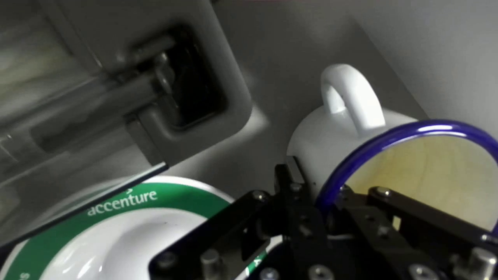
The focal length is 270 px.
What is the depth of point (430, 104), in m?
0.213
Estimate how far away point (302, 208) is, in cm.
10.1
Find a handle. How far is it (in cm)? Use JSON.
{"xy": [362, 99], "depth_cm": 11.9}
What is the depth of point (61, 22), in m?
0.095
